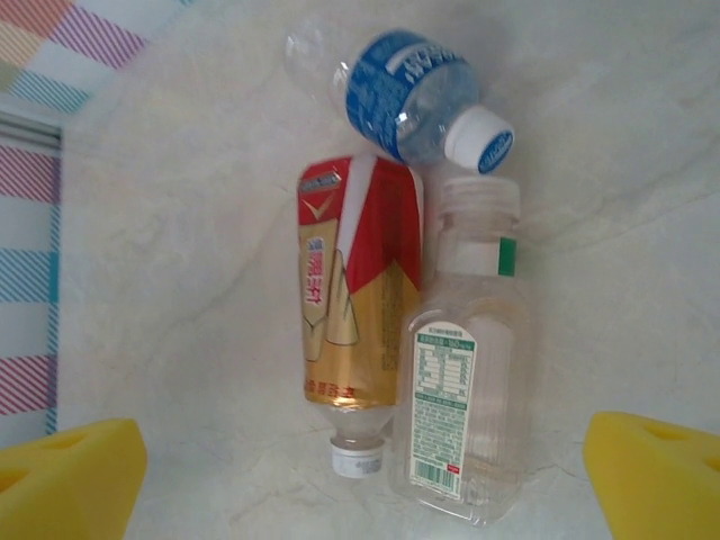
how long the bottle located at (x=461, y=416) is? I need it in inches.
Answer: 6 inches
